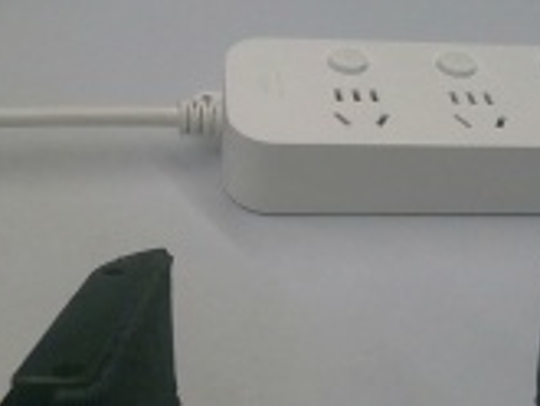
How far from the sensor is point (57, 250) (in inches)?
9.03

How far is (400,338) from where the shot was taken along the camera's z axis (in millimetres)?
212

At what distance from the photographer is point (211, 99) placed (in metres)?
0.26

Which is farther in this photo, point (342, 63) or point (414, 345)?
point (342, 63)

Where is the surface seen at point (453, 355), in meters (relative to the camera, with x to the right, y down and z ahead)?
(0.055, 0.046, 0.209)

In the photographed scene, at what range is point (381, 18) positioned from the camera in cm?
36.3

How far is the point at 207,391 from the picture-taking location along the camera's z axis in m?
0.19

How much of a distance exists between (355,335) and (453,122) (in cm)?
8.2

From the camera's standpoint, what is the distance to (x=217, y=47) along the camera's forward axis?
1.085 feet

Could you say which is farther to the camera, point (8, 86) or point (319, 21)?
point (319, 21)

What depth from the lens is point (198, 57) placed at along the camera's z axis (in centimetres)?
32.3

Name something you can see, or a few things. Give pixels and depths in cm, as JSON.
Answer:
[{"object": "white power strip", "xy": [495, 122], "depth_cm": 24.5}]

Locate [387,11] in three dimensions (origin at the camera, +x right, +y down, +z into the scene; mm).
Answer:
(60, -97, 368)

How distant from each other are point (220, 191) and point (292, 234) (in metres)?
0.03

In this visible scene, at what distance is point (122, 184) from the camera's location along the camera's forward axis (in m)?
0.26

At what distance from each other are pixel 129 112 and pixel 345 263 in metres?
0.09

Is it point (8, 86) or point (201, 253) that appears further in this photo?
point (8, 86)

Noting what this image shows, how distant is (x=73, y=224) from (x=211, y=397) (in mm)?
82
